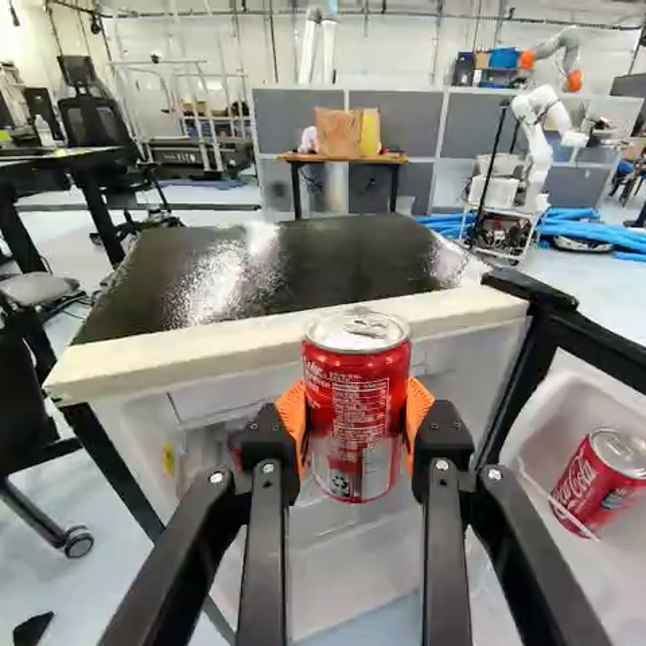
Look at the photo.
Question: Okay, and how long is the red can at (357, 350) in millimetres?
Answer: 107 millimetres

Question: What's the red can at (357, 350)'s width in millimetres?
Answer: 49 millimetres

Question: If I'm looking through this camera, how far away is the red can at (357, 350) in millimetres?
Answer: 144 millimetres

